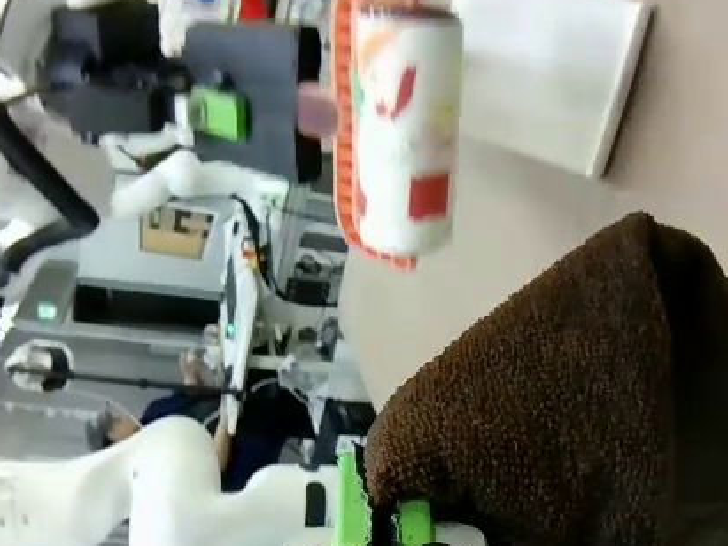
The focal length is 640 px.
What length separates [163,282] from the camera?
5572 millimetres

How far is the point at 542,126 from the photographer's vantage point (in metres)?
0.365

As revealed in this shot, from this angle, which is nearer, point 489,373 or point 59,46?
point 489,373

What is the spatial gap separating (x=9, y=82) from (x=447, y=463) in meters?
0.416

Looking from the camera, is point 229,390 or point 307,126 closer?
point 307,126

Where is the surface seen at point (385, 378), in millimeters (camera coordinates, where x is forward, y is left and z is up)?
(674, -22, -110)

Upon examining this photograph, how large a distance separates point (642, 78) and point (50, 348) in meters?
2.257

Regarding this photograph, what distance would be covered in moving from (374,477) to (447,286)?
1.442ft

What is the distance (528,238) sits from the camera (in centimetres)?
43.9

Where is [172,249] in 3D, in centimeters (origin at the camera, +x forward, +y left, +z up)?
(303.4, 91.9, 11.9)

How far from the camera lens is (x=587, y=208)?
0.376 metres

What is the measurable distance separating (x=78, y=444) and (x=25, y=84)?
4.053 metres

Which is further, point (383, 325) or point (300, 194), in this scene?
point (300, 194)

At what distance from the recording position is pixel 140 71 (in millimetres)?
374

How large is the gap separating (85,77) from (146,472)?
0.490m

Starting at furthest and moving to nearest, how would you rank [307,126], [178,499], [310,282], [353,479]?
[310,282], [178,499], [307,126], [353,479]

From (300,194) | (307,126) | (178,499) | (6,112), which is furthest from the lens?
(300,194)

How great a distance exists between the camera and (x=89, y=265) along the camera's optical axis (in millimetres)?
5444

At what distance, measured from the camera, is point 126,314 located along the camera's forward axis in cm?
559.9

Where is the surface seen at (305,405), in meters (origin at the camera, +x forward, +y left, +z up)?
(2.568, 0.235, -0.530)

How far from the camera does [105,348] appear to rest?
16.660ft

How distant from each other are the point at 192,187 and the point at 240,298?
1.803ft

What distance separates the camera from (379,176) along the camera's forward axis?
279mm
